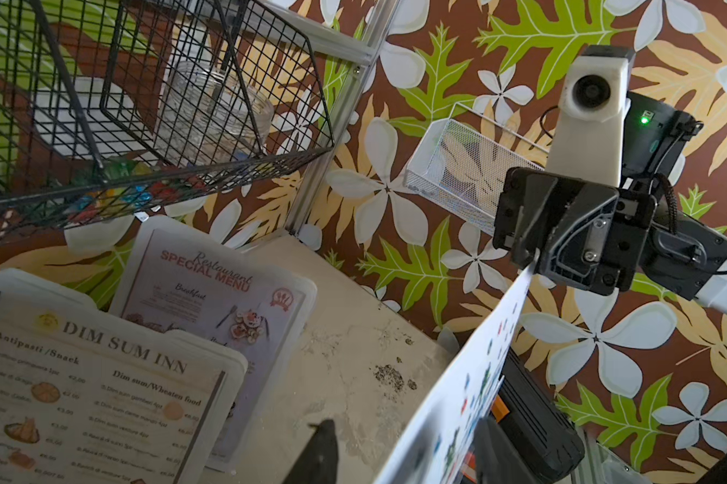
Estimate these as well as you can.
**Question:** Distance from the end of the fingers to the SPECIAL MENU at column 225, row 303, please. (in cm)
**Answer:** 31.7

**Question:** From the wrist camera view, is the DIM SUM INN menu at column 78, row 403 on the gripper's left side?
**Answer:** yes

**Question:** Forward gap along the tool axis between gripper tips and the DIM SUM INN menu at column 78, row 403? (in cm)
**Answer:** 11.0

